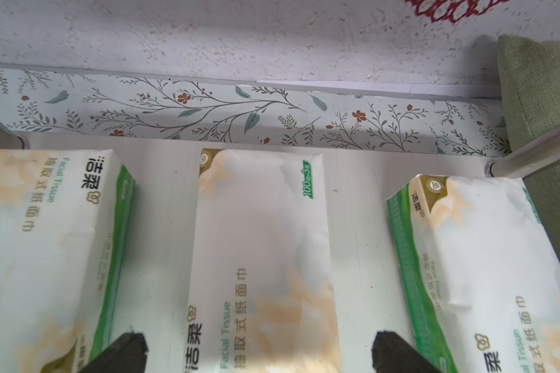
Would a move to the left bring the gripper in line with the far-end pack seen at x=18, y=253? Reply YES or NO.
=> YES.
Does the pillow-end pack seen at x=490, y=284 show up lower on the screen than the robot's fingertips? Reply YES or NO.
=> NO.
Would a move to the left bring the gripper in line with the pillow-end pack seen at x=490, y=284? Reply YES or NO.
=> NO.
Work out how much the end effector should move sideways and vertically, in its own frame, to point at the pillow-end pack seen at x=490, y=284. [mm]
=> Right: 133 mm; down: 21 mm.
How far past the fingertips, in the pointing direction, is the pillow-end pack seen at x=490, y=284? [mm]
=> Approximately 51 mm.
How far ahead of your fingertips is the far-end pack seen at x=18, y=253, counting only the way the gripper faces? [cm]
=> Approximately 4.9 cm.
